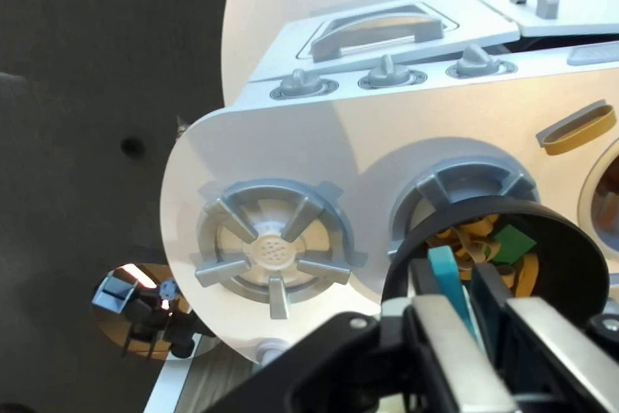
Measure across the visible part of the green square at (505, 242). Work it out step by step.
True span ≈ 3.0 cm
Edges: (497, 232), (519, 259)
Apparent span = sqrt((519 - 497)^2 + (259 - 232)^2) = 35 px
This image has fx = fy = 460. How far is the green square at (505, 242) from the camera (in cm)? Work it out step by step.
Distance from the camera = focal length * true span / apparent span = 460 * 3.0 / 35 = 39.4 cm
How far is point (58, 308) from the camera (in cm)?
193.4
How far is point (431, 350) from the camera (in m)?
0.10
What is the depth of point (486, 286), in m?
0.15
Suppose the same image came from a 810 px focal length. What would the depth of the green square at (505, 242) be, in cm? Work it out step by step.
Distance from the camera = focal length * true span / apparent span = 810 * 3.0 / 35 = 69.4 cm
